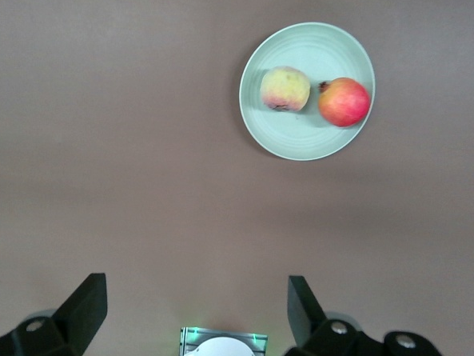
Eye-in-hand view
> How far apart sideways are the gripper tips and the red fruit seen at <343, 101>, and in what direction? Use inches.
About 8 inches right.
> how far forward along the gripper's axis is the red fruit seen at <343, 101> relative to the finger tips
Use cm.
Around 33 centimeters to go.
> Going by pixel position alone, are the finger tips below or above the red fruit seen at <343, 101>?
The finger tips appear below the red fruit seen at <343, 101> in the 2D image.
